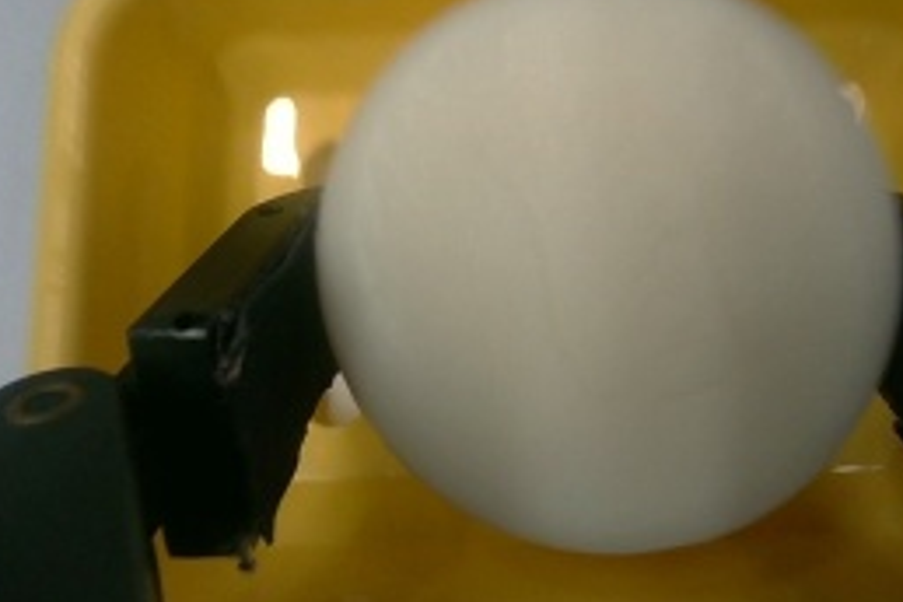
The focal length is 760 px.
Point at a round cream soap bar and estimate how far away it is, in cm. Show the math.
Location: (610, 239)
Edge pixels: (320, 259), (897, 259)
Apparent span = 897 − 320 = 577 px
Actual span ≈ 5.4 cm
Distance from the camera = focal length × actual span ÷ apparent span = 760 × 5.4 ÷ 577 = 7.1 cm
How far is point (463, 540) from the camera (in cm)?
10.2
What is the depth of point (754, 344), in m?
0.066
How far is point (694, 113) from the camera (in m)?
0.080
